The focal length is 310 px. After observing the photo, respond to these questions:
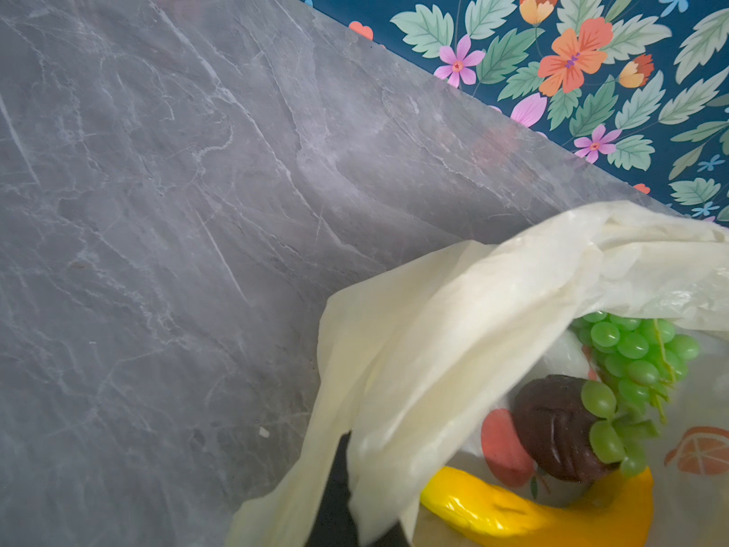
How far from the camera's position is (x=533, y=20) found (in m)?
0.36

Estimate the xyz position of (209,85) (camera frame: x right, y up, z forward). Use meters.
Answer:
(-0.125, 0.141, 0.245)

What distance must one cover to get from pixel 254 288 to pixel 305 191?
8.5 cm

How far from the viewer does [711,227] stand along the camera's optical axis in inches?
6.00

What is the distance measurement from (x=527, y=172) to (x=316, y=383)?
34.2cm

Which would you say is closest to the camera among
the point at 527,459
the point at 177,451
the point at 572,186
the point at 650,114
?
the point at 177,451

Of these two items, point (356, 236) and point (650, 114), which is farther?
point (650, 114)

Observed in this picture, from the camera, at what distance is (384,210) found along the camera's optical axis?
0.26 meters

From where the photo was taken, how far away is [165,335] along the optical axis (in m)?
0.16

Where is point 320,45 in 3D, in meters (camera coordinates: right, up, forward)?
(-0.047, 0.227, 0.325)

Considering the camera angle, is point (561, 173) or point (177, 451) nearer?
point (177, 451)

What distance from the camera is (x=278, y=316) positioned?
7.41 inches

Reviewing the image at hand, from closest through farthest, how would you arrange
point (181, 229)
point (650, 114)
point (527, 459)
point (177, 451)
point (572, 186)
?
point (177, 451), point (181, 229), point (527, 459), point (572, 186), point (650, 114)

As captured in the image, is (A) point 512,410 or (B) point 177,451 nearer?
(B) point 177,451

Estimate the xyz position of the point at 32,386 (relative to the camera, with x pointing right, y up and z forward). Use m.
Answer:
(-0.148, -0.047, 0.134)

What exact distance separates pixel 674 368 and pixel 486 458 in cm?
16.6

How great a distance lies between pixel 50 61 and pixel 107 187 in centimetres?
10.4

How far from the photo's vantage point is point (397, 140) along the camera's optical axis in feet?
1.00

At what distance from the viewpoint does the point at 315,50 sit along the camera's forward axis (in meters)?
0.32

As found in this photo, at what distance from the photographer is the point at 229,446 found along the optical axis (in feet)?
0.50

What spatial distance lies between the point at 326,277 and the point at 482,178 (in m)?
0.22

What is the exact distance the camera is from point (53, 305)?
14.9 cm

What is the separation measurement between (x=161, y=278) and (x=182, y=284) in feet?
0.04
